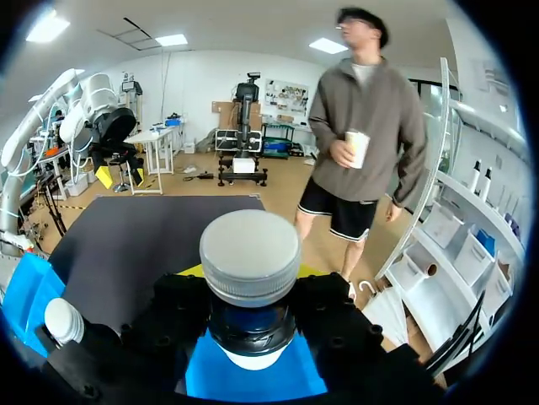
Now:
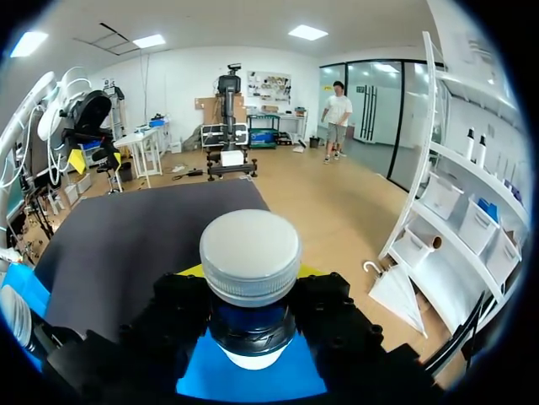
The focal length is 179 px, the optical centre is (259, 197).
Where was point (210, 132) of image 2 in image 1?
[224, 137]
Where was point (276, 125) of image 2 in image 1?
[290, 135]
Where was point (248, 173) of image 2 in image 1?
[257, 182]
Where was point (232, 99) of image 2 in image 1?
[248, 108]
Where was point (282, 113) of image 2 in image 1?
[297, 124]
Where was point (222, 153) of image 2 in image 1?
[234, 160]
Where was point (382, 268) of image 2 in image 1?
[377, 289]
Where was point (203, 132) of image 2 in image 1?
[217, 135]
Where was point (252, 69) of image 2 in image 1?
[271, 77]
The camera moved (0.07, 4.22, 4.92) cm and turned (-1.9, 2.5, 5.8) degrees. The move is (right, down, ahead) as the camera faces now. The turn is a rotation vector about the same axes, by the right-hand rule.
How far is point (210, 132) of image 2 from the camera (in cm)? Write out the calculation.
Match in image 1: (224, 137)
Lens distortion: small
Without the rotation = (224, 137) rotated by (1.9, -2.5, -5.8) degrees = (209, 134)
Shift in y = 134 - 132 = 2 px, too small to triangulate
Estimated depth ≈ 310.8 cm
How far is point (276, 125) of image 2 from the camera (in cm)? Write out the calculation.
Match in image 1: (290, 135)
Lens distortion: small
Without the rotation = (290, 135) rotated by (1.9, -2.5, -5.8) degrees = (276, 126)
Shift in y = 126 - 125 = 1 px, too small to triangulate
Estimated depth ≈ 396.0 cm
